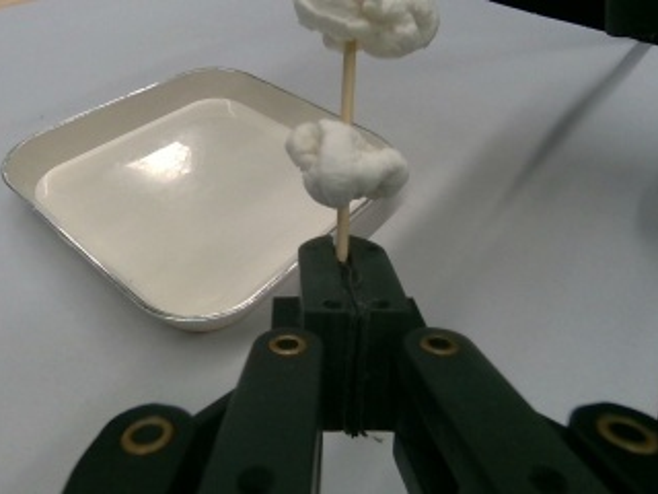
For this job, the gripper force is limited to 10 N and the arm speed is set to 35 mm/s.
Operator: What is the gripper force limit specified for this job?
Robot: The gripper force is limited to 10 N.
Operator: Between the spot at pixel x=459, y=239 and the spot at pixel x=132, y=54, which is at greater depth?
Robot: spot at pixel x=132, y=54
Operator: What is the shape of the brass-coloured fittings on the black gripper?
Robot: Round, ring-shaped
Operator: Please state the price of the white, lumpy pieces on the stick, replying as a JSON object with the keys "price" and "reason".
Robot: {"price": null, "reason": "The price cannot be determined from the photo."}
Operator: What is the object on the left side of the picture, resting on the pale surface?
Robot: A shallow tray with a silvery rim
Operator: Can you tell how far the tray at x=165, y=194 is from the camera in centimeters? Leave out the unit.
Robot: 21.5
